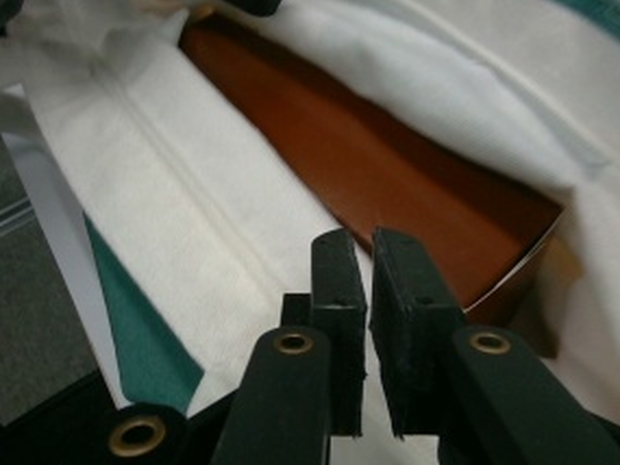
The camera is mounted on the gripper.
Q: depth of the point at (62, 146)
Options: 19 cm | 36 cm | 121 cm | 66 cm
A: 19 cm
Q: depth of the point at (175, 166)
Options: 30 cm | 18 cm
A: 18 cm
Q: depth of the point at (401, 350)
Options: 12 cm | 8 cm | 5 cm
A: 8 cm
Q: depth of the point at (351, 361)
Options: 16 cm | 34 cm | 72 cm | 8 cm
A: 8 cm
